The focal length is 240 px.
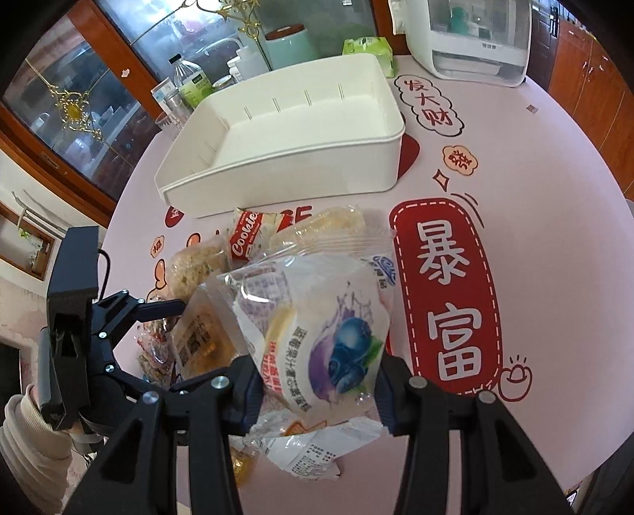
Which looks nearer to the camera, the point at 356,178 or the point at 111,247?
the point at 356,178

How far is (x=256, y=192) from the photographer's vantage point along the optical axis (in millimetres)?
265

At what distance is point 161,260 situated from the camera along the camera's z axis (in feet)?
1.060

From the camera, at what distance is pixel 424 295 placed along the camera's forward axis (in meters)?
0.211

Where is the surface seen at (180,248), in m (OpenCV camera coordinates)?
(-0.204, -0.036, 0.318)

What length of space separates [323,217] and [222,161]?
269 millimetres

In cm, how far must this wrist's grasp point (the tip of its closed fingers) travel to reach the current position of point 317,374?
5.4

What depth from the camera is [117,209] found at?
0.456 metres

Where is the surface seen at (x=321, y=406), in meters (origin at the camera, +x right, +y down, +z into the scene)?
(0.001, 0.048, 0.078)

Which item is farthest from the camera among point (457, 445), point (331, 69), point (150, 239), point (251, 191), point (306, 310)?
point (150, 239)

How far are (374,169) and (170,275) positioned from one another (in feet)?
0.876

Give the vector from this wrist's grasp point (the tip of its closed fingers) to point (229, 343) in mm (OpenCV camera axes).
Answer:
(-74, 21, 53)

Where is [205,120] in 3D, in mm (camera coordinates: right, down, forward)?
(-205, -276, 341)

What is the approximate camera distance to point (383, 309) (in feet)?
0.287

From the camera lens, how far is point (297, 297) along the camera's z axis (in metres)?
0.077

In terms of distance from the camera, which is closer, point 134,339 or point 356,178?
point 356,178

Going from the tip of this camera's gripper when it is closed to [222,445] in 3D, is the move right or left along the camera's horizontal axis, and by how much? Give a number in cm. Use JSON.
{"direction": "left", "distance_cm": 2.6}

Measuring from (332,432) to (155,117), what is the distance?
86.2cm

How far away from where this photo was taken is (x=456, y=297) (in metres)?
0.201

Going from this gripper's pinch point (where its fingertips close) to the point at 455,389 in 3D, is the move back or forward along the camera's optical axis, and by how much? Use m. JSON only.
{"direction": "forward", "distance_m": 0.044}

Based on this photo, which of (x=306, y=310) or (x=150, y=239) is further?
(x=150, y=239)

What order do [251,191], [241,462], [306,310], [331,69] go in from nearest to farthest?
[306,310], [241,462], [251,191], [331,69]

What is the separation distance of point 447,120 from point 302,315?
0.379 m

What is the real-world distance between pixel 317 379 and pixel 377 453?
0.556 feet

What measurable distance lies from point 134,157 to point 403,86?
5.423 ft

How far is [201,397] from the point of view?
0.213 ft

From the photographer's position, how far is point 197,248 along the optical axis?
10.36 inches
